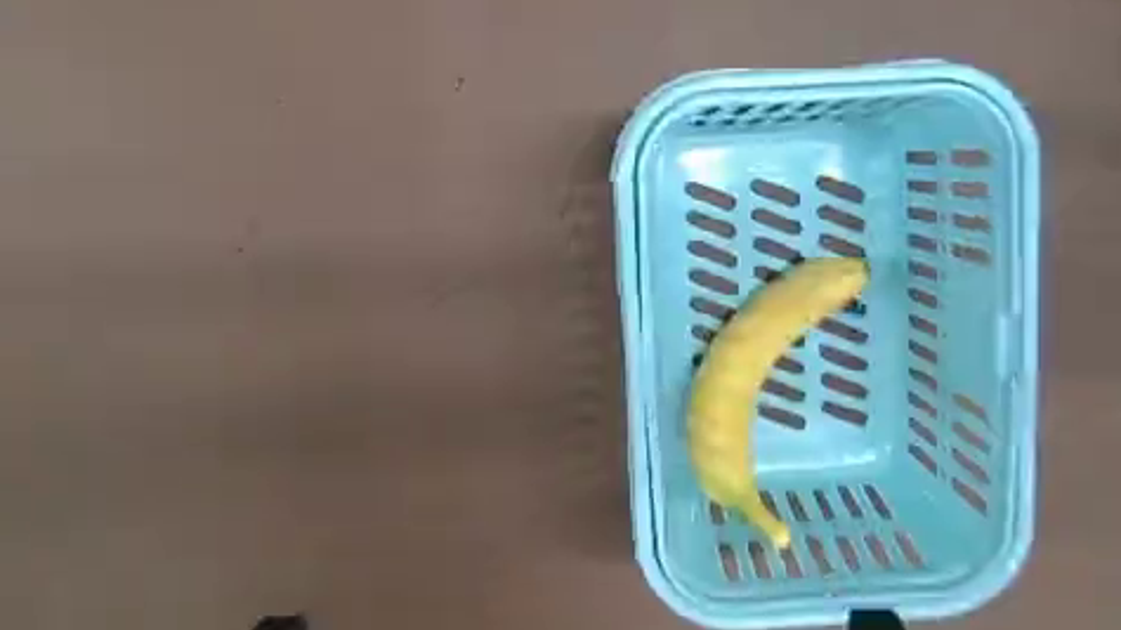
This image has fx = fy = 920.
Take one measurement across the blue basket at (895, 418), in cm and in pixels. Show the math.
Physical size ≈ 19.8 cm
Edges: (625, 356), (1035, 335)
Apparent size = √((1035 - 625)² + (356 - 335)²) = 411 px
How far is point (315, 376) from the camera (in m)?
0.590
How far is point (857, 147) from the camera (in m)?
0.566
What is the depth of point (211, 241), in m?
0.575
